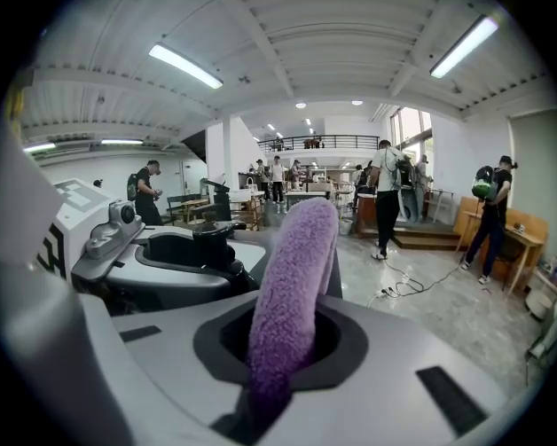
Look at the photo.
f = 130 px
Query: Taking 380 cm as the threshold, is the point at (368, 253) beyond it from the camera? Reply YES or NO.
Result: NO
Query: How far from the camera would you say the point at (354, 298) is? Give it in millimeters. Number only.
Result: 1036
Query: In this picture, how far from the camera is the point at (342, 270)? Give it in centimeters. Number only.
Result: 144.8
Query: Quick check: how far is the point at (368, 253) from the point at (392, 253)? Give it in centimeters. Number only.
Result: 40.8
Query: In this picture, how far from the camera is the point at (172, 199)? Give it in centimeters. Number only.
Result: 340.5
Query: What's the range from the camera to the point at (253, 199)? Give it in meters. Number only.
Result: 2.650
